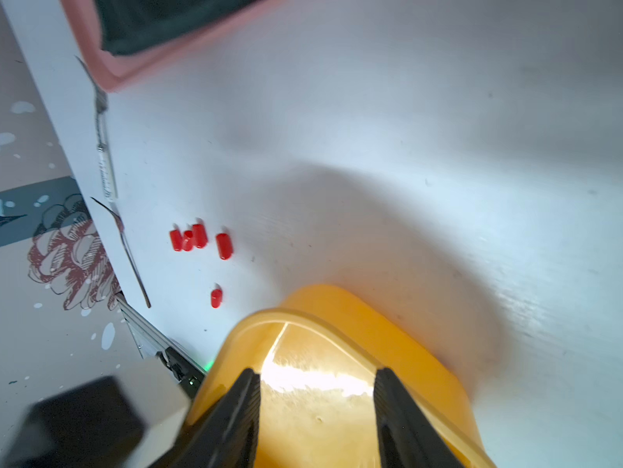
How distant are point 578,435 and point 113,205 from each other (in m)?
0.519

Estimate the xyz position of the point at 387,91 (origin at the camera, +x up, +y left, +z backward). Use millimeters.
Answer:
(62, -36, -123)

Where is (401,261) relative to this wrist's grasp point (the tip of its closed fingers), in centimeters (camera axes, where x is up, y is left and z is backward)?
(3.5, -5.2, -5.8)

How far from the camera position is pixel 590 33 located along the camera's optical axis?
0.083 metres

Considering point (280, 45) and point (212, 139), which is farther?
point (212, 139)

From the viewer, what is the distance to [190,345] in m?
0.444

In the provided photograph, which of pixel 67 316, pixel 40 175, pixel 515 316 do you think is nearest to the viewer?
pixel 515 316

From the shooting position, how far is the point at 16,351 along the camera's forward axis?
1.694 feet

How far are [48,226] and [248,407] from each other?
62.6 centimetres

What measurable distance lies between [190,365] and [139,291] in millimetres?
158

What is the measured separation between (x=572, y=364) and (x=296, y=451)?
0.713 ft

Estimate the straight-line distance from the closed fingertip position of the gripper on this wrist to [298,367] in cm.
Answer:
12.8

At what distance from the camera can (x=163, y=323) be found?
0.482m

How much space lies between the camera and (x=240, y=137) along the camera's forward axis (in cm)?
18.9

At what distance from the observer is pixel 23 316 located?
50.8 centimetres

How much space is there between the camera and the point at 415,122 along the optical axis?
12.1cm

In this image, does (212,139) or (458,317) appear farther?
(212,139)

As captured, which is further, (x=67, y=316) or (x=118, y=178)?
(x=67, y=316)

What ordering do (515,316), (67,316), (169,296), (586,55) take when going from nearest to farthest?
(586,55)
(515,316)
(169,296)
(67,316)

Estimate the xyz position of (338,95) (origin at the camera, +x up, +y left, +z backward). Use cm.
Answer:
(6.7, -1.4, -13.6)

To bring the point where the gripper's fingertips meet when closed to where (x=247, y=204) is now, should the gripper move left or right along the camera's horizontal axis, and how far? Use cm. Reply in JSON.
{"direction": "left", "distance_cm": 5.3}

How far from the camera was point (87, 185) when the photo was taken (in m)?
0.423

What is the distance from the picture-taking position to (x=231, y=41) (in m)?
0.161

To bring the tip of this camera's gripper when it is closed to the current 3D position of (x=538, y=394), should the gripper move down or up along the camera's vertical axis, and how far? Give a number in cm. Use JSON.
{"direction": "down", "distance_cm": 3.0}

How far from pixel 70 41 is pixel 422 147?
37.6 centimetres

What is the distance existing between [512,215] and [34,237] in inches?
27.58

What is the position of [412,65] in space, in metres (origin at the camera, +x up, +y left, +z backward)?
(0.068, -0.044, -0.113)
